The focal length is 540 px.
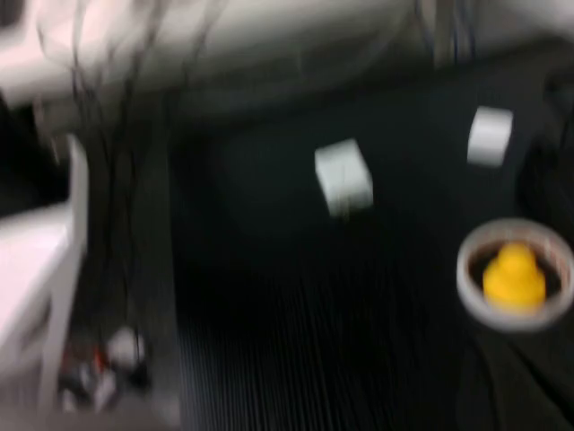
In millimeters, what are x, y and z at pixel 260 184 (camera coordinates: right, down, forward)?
(-27, -47, 598)

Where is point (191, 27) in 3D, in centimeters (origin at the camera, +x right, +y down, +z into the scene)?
(-13.0, -27.6, 75.8)

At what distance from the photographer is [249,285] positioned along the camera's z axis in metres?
0.530

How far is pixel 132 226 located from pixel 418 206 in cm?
73.9

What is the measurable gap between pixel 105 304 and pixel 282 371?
2.281ft

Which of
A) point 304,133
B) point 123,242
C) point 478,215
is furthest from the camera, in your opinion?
point 123,242

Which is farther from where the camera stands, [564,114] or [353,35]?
[353,35]

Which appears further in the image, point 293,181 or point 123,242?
point 123,242

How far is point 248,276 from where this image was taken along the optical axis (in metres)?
0.537

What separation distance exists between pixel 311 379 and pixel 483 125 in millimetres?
508

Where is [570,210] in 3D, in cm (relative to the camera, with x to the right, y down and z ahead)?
(25.5, -1.5, 49.0)

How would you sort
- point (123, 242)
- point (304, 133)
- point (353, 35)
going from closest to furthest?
point (304, 133)
point (353, 35)
point (123, 242)

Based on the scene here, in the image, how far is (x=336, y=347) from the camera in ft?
1.560

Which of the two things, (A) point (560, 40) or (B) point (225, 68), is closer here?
(A) point (560, 40)

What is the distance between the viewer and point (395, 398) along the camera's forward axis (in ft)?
1.444

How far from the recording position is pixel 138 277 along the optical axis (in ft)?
3.537

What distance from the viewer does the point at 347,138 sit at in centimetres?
60.9

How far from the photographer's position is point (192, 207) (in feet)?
1.969

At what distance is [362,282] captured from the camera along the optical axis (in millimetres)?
506

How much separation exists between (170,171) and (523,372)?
1.383 feet

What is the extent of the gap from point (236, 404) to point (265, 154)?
28.0 cm

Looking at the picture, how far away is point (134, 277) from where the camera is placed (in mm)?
1080

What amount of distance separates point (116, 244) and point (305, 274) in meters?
0.706
